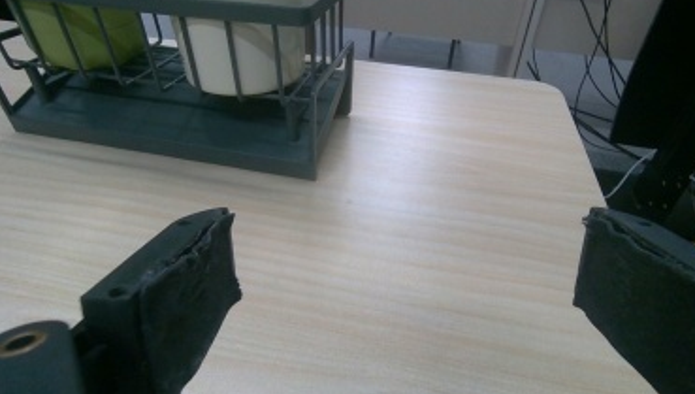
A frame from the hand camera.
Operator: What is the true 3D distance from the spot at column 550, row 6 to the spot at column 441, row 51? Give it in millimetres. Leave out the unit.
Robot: 937
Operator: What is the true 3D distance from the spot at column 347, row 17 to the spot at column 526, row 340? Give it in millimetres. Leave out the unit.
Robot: 1565
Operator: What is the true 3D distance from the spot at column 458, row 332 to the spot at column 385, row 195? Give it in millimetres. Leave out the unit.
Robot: 102
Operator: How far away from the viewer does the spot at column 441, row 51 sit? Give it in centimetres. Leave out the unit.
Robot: 223.2
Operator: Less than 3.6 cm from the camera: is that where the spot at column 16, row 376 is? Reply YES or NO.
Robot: NO
